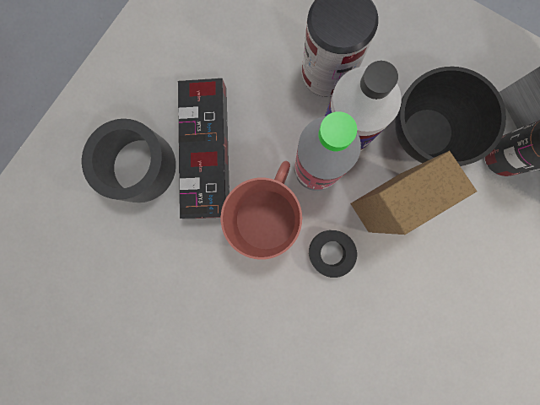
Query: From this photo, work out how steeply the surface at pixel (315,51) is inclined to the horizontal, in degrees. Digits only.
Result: 90
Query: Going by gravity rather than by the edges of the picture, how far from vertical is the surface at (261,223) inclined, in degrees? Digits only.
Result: 90
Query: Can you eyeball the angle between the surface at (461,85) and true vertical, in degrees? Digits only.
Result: 14
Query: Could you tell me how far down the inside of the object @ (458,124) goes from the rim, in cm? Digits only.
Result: 5.9
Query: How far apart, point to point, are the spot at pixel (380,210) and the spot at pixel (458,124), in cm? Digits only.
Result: 19.9
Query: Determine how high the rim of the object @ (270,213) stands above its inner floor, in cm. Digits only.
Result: 7.7
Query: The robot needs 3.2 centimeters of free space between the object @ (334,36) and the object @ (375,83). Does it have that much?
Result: no
